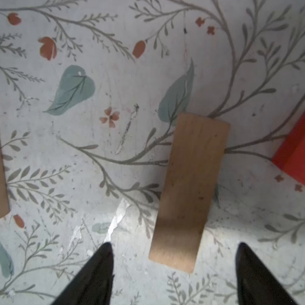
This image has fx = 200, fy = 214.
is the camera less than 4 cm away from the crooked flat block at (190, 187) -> No.
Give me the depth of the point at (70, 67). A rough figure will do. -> Approx. 12 cm.
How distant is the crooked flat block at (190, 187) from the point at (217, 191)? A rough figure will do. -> Approx. 2 cm.
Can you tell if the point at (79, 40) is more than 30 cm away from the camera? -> No.
